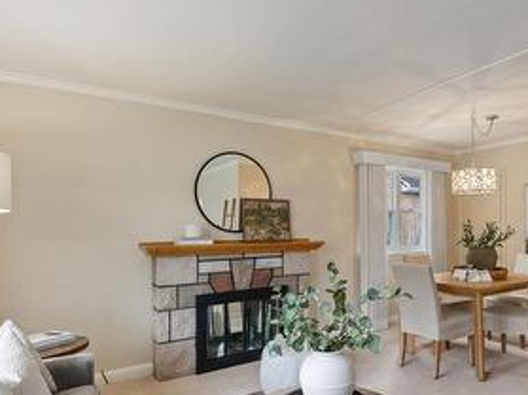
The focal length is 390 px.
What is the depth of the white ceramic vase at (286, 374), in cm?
252.7
